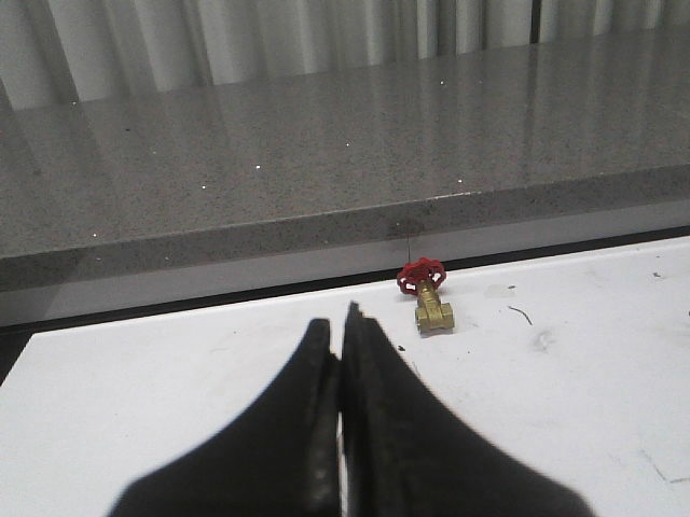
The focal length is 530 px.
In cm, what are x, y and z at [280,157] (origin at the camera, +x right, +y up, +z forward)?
(-8.5, 10.1, 69.3)

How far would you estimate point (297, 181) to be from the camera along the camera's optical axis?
0.623m

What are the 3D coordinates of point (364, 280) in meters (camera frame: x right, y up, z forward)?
(0.021, -0.052, 0.597)

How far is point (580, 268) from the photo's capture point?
1.881 ft

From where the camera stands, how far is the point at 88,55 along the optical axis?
1026mm

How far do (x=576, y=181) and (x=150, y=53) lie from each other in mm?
837

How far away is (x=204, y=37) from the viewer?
3.401 feet

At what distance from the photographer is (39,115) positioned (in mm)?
1015

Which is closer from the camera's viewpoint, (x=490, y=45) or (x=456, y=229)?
(x=456, y=229)

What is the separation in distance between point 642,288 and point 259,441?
0.558 m

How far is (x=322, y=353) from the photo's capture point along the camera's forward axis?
104 millimetres

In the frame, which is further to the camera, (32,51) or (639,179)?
(32,51)

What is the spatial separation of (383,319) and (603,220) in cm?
27.5

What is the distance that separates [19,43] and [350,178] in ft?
2.615

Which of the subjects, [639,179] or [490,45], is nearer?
[639,179]

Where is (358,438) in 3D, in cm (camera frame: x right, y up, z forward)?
(0.2, -3.3, 8.6)

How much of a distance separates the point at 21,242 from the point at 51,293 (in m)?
0.061

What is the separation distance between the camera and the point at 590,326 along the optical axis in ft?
1.622

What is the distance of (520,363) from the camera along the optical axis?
1.523 ft

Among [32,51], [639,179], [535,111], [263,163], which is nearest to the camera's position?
[639,179]

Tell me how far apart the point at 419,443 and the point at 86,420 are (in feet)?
1.558

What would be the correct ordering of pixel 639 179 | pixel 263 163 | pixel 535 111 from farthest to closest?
pixel 535 111 > pixel 263 163 > pixel 639 179

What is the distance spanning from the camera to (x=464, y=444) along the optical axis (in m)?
0.071
